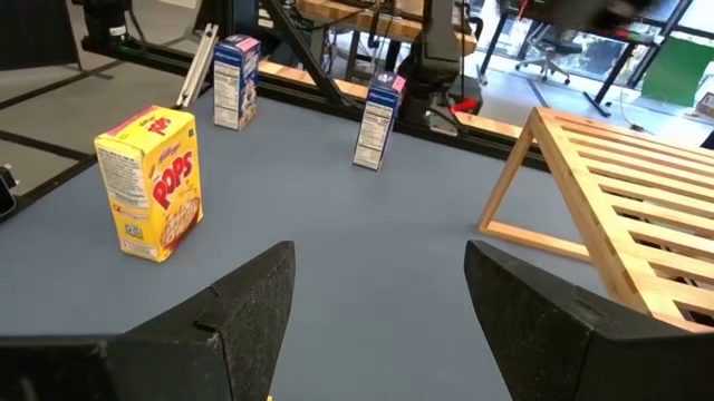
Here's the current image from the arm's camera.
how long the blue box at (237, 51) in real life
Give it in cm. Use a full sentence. The longest measurement of the blue box at (237, 51) is around 12.9 cm.
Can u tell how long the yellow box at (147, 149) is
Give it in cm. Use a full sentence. The span of the yellow box at (147, 149) along its longest direction is 13.1 cm.
